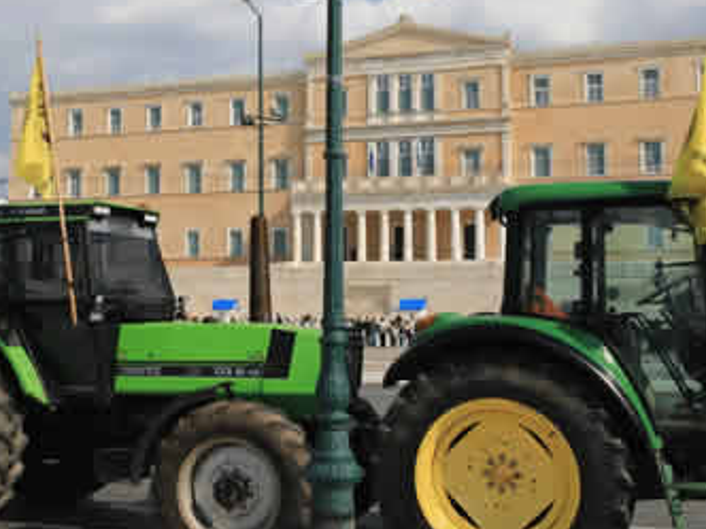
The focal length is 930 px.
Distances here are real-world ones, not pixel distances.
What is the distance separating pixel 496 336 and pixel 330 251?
1423mm

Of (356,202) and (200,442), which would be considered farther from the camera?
(356,202)

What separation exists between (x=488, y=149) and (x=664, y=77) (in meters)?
11.5

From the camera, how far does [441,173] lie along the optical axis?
63465 millimetres

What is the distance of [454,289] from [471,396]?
47.1 meters

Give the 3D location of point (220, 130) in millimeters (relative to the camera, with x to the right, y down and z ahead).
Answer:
(-9740, -9812, 67634)

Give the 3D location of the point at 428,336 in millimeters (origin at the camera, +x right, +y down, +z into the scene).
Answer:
(480, 465, 6112)

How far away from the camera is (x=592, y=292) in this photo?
6.17 m

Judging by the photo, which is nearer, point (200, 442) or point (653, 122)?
point (200, 442)

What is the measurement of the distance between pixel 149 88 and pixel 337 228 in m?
67.4

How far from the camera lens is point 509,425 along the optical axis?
5885 mm

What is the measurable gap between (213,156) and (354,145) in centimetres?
1054

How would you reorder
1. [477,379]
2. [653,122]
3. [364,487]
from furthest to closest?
[653,122] > [364,487] > [477,379]

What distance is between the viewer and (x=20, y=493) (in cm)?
848

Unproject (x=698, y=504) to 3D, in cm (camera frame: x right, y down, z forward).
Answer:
(338, 236, 961)

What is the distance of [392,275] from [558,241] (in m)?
49.2

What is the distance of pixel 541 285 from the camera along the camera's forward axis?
247 inches

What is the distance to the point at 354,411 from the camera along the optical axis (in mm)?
6902

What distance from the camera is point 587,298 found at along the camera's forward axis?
6173 millimetres

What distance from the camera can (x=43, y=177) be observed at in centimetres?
738

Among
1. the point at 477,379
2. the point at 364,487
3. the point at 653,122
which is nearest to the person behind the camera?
the point at 477,379

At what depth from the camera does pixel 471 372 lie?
5.90 metres
